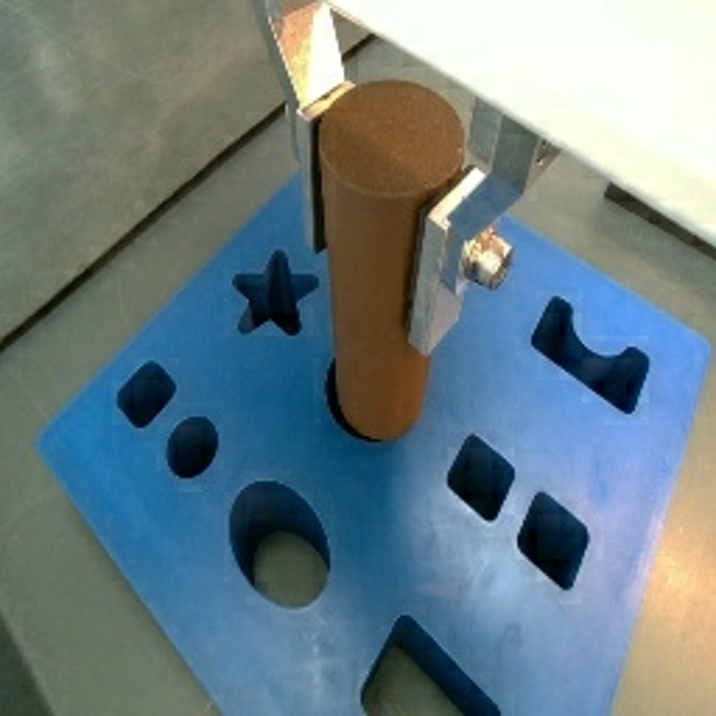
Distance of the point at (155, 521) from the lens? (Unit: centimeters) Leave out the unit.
17.5
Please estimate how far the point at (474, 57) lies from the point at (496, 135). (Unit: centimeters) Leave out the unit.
2.8
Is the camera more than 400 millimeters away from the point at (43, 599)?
no
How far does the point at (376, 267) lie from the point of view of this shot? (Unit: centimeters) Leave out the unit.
12.8
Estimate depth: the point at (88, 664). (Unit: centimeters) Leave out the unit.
19.6
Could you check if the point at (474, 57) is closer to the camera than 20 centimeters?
yes
